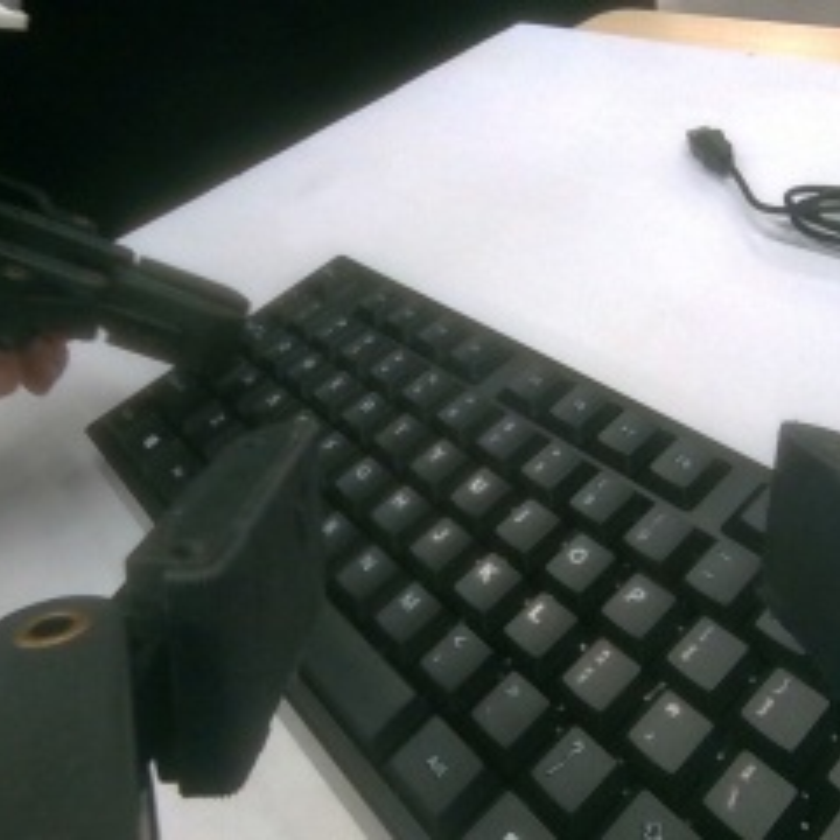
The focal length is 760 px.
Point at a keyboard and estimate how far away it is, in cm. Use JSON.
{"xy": [554, 687], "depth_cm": 17.2}
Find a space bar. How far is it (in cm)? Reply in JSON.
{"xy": [348, 673], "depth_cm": 18.5}
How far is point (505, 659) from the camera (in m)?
0.182
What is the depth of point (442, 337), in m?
0.267
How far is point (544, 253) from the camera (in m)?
0.334
